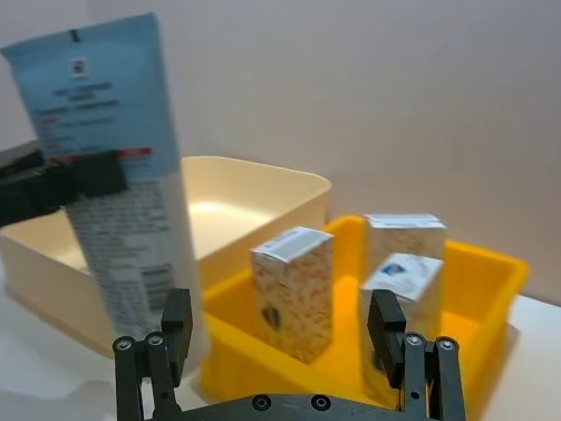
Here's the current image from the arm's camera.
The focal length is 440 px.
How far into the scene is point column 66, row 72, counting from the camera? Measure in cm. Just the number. 17.1
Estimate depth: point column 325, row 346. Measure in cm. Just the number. 36.5
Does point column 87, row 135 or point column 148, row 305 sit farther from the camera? point column 148, row 305
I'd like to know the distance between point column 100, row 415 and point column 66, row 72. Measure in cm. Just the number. 24.2
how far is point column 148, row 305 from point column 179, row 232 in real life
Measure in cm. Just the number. 4.2
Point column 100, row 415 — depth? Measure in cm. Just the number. 29.9
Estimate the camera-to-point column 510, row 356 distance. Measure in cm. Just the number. 37.3
